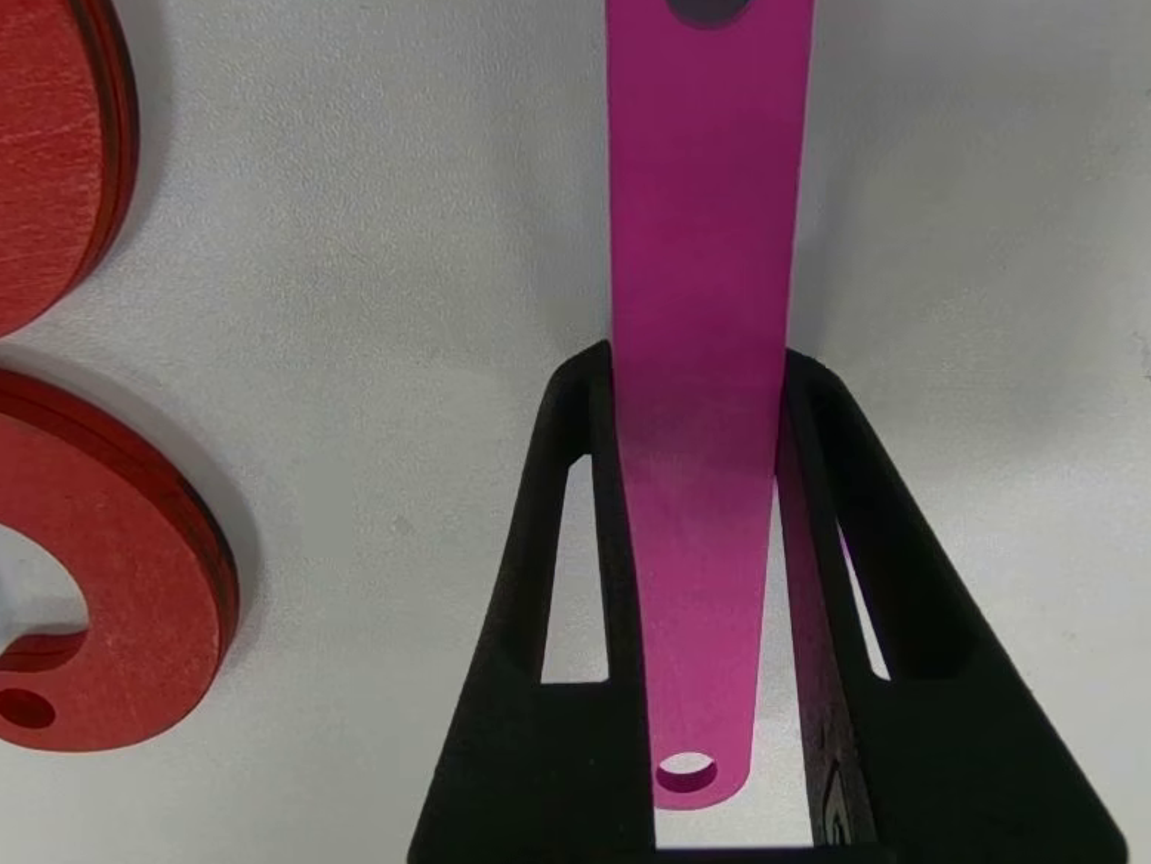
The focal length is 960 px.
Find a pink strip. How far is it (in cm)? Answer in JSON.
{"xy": [706, 339], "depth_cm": 10.3}
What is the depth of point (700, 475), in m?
0.11
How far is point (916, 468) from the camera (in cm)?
13.3
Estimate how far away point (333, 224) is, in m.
0.12
